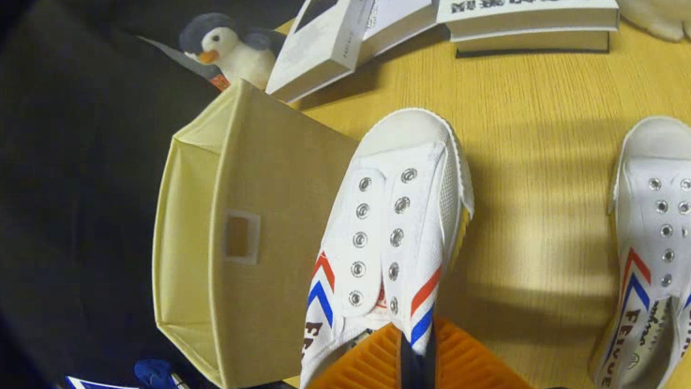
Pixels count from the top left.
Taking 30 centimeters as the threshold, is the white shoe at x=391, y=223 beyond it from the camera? No
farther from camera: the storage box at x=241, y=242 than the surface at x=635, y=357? Yes
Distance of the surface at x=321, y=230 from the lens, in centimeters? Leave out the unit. 27.7
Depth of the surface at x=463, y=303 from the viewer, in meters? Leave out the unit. 0.235
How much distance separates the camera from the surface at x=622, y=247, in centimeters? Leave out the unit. 13.7
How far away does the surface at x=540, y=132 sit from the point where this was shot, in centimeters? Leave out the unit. 22.7
